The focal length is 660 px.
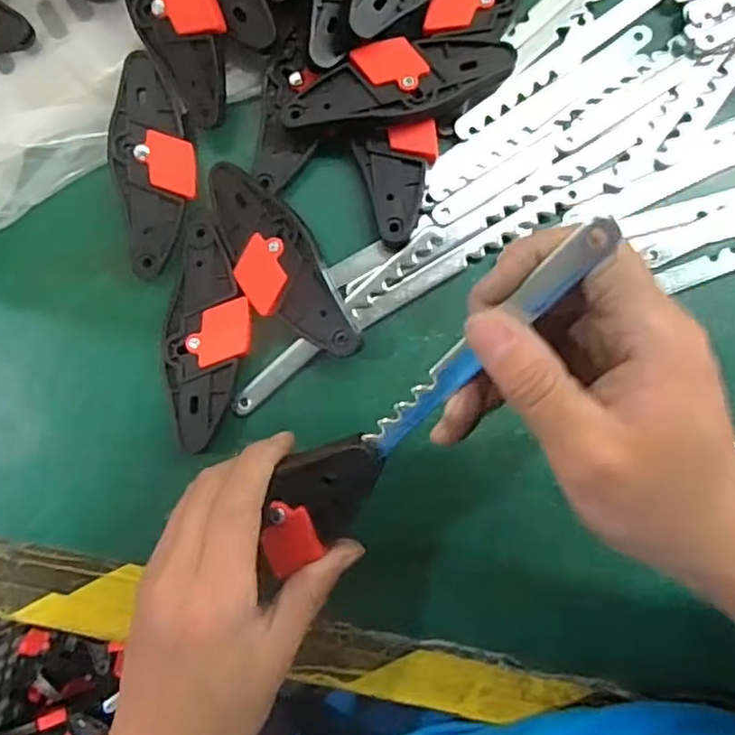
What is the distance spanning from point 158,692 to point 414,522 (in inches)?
5.89

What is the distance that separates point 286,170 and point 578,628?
0.929 ft

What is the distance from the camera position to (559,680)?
352 mm

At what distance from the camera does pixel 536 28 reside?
0.371 meters

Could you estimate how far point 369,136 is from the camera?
362 mm

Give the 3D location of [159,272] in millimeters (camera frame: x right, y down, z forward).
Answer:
(-118, -54, 359)

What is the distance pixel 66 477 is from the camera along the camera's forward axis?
0.364m

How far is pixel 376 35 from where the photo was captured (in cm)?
34.7

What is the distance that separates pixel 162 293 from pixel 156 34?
147 mm

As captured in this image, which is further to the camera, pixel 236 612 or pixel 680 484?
pixel 236 612

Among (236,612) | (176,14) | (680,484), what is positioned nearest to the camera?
(680,484)

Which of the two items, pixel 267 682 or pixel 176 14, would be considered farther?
pixel 176 14

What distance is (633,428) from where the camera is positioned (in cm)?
22.4

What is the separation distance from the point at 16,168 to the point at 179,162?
0.098 meters

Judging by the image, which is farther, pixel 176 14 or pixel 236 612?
pixel 176 14

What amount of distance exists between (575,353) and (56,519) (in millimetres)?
289

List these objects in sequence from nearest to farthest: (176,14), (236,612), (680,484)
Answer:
(680,484)
(236,612)
(176,14)

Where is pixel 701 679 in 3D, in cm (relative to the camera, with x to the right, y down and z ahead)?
(15.3, 14.3, 34.2)

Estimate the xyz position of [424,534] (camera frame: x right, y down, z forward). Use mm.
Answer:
(28, 86, 363)

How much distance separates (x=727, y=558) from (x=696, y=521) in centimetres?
1.7

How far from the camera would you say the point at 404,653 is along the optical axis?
0.353m

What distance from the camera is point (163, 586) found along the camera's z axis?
0.275 meters

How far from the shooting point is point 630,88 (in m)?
0.370
